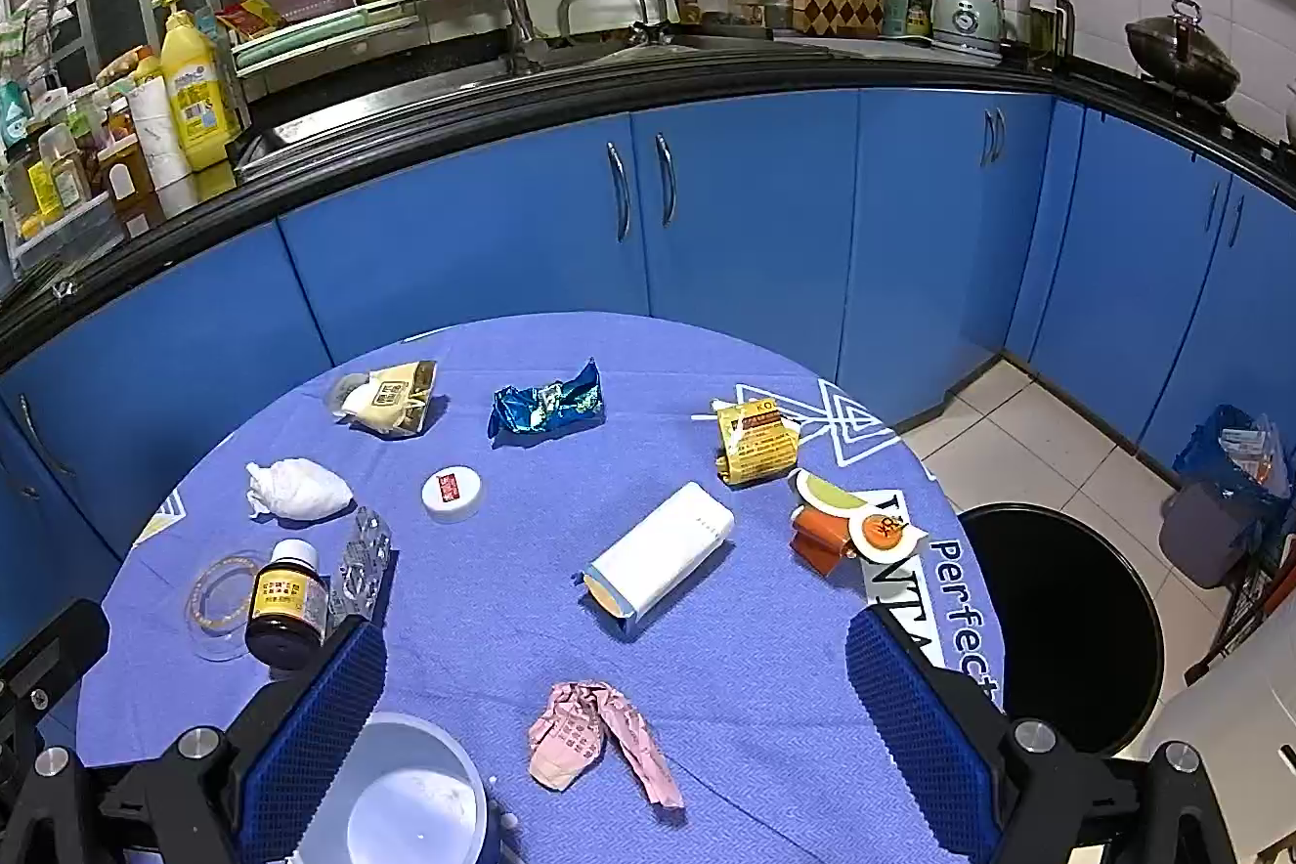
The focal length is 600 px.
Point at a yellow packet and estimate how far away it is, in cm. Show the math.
Pixel: (755, 440)
Edges: (754, 398), (760, 481)
Size in pixels = √((760 - 754)² + (481 - 398)²) = 83 px
Actual size ≈ 5.0 cm
Distance = focal length · actual size / size in pixels = 600 · 5.0 / 83 = 36.1 cm
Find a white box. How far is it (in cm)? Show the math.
Pixel: (664, 555)
Edges: (635, 525), (684, 580)
Size in pixels = √((684 - 635)² + (580 - 525)²) = 74 px
Actual size ≈ 3.7 cm
Distance = focal length · actual size / size in pixels = 600 · 3.7 / 74 = 30.0 cm
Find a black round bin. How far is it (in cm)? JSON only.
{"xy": [1065, 624], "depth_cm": 39.4}
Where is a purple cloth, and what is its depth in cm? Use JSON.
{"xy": [762, 858], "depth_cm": 19.9}
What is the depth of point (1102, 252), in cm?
95.8
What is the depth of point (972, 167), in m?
0.854
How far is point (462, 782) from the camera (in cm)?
22.7
